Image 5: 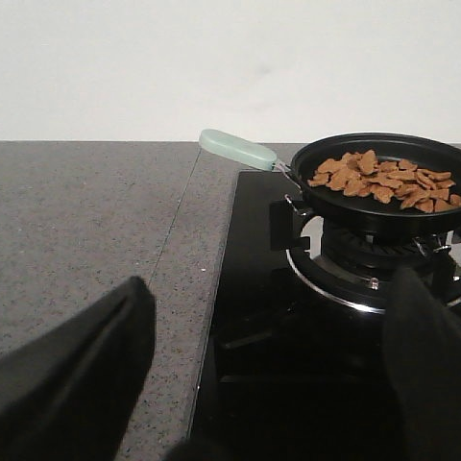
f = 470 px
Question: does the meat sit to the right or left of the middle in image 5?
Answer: Right

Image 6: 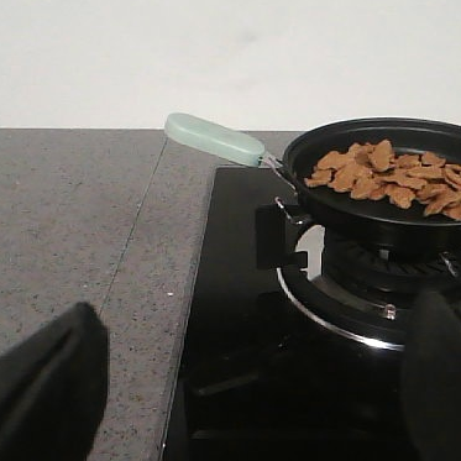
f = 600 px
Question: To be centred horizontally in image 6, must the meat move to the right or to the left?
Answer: Left

